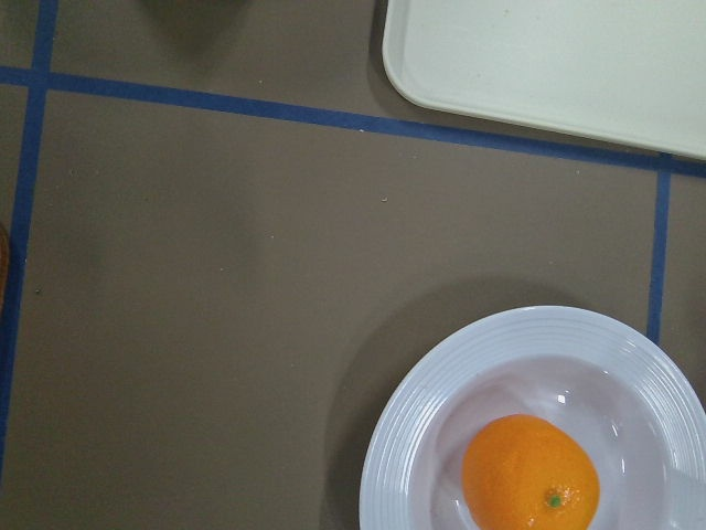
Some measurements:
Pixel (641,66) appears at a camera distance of 13.6 inches.
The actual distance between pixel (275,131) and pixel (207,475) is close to 8.3 inches.
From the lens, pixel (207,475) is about 12.0 inches away.
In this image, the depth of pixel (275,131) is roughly 12.4 inches.
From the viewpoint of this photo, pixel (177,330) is 12.0 inches away.
